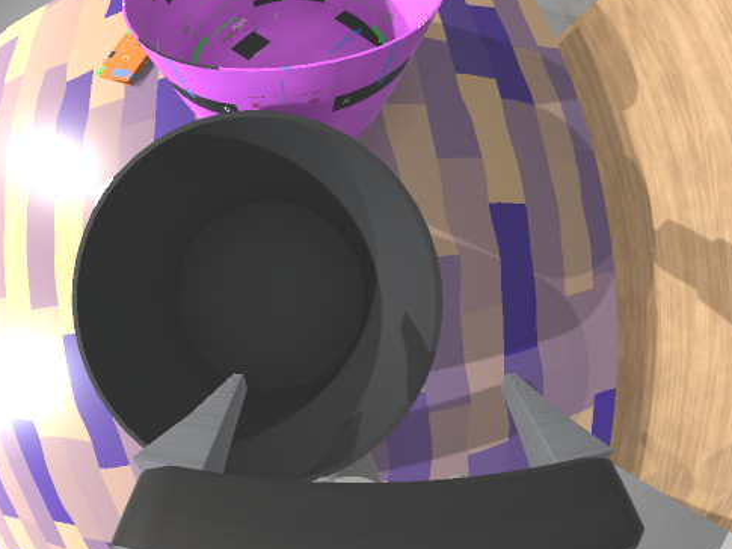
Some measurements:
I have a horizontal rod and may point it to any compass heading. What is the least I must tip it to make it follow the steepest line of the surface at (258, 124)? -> ~87°
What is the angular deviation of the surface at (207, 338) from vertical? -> ~90°
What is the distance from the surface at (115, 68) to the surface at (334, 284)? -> ~26.7 cm
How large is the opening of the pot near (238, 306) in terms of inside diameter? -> ~16.0 cm
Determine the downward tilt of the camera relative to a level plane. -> ~81°
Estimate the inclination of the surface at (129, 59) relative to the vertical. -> ~81°
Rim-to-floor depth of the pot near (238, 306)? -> ~9.4 cm
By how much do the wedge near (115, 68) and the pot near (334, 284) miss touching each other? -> ~14.1 cm
